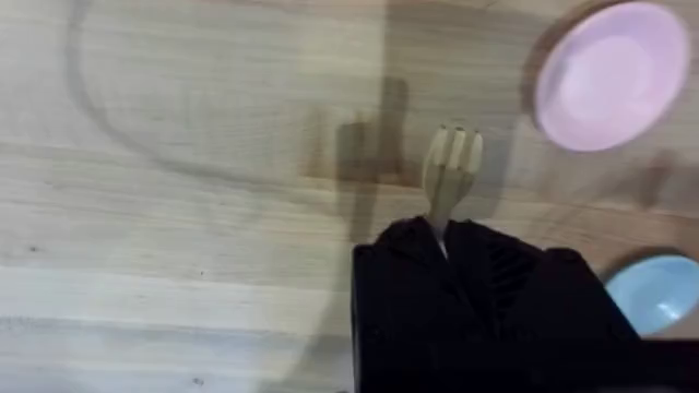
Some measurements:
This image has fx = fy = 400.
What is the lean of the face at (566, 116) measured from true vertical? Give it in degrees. Around 74 deg.
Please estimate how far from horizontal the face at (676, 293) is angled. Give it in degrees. Around 17 deg.
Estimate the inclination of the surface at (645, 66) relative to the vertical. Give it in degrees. Around 75 deg.
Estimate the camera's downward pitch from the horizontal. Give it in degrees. Around 61 deg.
